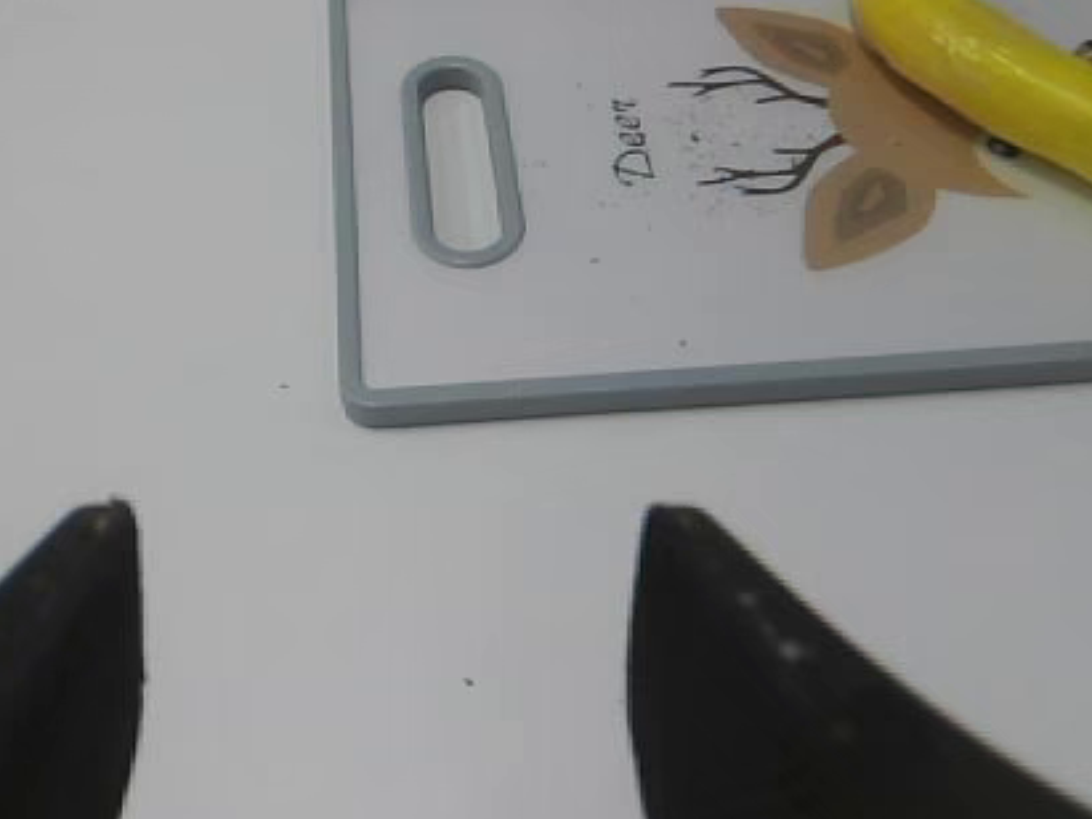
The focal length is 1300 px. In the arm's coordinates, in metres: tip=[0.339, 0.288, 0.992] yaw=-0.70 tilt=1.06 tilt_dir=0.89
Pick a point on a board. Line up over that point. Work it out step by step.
Board: pixel (381, 394)
Spot straight below the gripper: below the picture
Error right in the picture: about -0.004 m
Error up in the picture: about 0.188 m
Picture right, in the arm's axes = (cos(yaw), sin(yaw)) = (cos(-0.70), sin(-0.70)) = (0.765, -0.644)
Picture up, in the arm's axes = (-sin(yaw), cos(yaw)) = (0.644, 0.765)
Move = error right * picture right + error up * picture up = -0.004 * (0.765, -0.644) + 0.188 * (0.644, 0.765) = (0.118, 0.146) m
Goal = tip + move = (0.339, 0.288) + (0.118, 0.146) = (0.457, 0.434) m
Distance to move = sqrt(0.118^2 + 0.146^2) = 0.188 m
Lined up already (within 0.02 m)? 0.188 >= 0.02, so no
